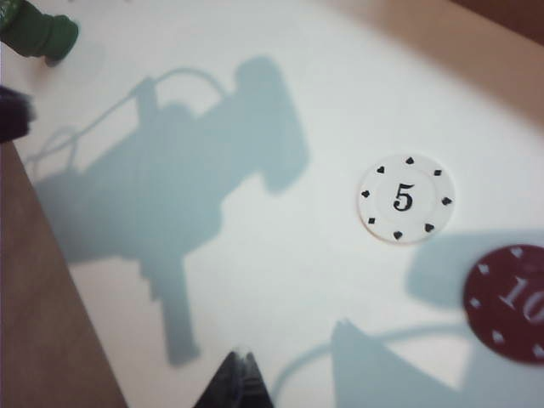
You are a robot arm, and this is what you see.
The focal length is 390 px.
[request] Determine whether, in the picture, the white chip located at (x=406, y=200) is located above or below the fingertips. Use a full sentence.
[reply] The white chip located at (x=406, y=200) appears above the fingertips in the picture.
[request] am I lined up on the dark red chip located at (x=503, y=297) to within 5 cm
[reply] no
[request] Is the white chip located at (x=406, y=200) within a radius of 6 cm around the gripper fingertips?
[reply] no
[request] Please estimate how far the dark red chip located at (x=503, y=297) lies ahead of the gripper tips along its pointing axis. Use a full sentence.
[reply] The axial distance from the jaws to the dark red chip located at (x=503, y=297) is 3.9 cm.
